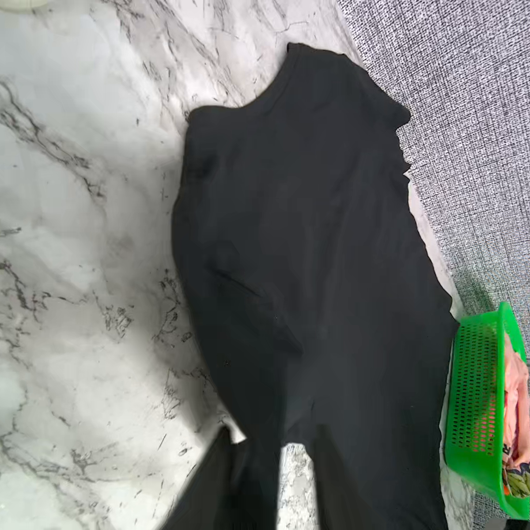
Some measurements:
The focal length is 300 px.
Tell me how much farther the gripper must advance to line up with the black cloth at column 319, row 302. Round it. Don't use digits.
Twenty centimetres
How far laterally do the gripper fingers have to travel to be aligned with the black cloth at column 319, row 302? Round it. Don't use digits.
Right: five centimetres
